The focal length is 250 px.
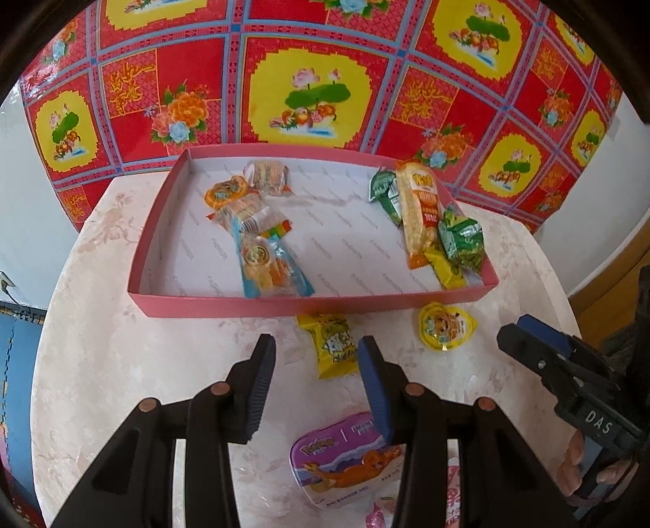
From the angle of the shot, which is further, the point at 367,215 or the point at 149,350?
the point at 367,215

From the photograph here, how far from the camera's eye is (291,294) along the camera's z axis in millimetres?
157

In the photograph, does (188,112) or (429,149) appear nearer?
(188,112)

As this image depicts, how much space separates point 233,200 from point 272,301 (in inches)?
3.99

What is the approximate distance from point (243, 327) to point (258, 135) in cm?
18.9

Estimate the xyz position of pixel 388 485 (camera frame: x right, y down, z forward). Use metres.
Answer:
(0.041, 0.117, 0.098)

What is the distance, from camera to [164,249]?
16.9cm

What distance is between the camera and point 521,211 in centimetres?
32.5

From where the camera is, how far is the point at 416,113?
0.20 meters

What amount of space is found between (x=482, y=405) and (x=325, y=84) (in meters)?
0.25

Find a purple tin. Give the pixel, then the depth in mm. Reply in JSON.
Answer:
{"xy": [345, 459], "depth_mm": 104}

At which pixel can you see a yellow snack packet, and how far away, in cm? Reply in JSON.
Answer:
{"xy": [331, 345], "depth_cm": 14.5}

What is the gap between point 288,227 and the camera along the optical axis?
0.649ft

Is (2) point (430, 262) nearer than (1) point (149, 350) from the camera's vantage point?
No

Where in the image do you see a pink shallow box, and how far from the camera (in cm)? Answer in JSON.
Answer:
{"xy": [219, 305], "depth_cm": 13.5}

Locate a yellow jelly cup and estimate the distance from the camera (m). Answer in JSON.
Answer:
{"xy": [445, 327], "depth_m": 0.158}

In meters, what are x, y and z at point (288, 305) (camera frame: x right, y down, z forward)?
(-0.015, 0.017, 0.144)

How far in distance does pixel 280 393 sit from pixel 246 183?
0.17 metres

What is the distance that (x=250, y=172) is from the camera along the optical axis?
0.21 metres

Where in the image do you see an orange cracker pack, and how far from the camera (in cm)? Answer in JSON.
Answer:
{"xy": [420, 202], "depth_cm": 19.5}

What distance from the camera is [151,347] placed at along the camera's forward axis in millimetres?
130

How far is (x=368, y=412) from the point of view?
0.12m
